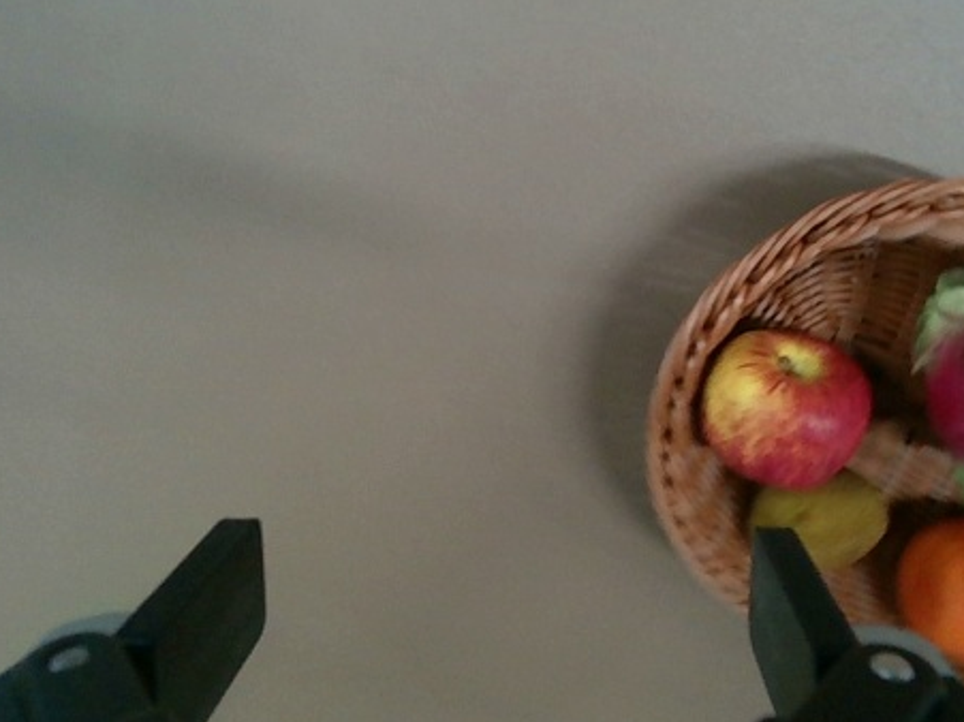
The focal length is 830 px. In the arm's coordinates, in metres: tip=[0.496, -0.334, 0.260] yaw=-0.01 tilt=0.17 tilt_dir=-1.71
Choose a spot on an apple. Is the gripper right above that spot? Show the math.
Apple: pixel (789, 396)
Where the gripper would land: (551, 250)
Error right in the image ≈ 0.102 m
Error up in the image ≈ -0.045 m
Image right, in the arm's axes = (cos(yaw), sin(yaw)) = (cos(-0.01), sin(-0.01)) = (1.000, -0.010)
Image up, in the arm's axes = (-sin(yaw), cos(yaw)) = (0.010, 1.000)
Move = error right × image right + error up × image up = 0.102 × (1.000, -0.010) + (-0.045) × (0.010, 1.000) = (0.102, -0.046) m
Target = tip + move = (0.496, -0.334) + (0.102, -0.046) = (0.598, -0.380) m
Length of the move = √(0.102² + (-0.046)²) = 0.112 m
Lined up (within 0.02 m)? 0.112 ≥ 0.02, so no
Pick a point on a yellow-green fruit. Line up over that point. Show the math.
Yellow-green fruit: pixel (841, 518)
Where the gripper would land: (551, 250)
Error right in the image ≈ 0.135 m
Error up in the image ≈ -0.117 m
Image right, in the arm's axes = (cos(yaw), sin(yaw)) = (cos(-0.01), sin(-0.01)) = (1.000, -0.010)
Image up, in the arm's axes = (-sin(yaw), cos(yaw)) = (0.010, 1.000)
Move = error right × image right + error up × image up = 0.135 × (1.000, -0.010) + (-0.117) × (0.010, 1.000) = (0.134, -0.118) m
Target = tip + move = (0.496, -0.334) + (0.134, -0.118) = (0.630, -0.452) m
Length of the move = √(0.134² + (-0.118)²) = 0.179 m
Already lined up (within 0.02 m)? 0.179 ≥ 0.02, so no
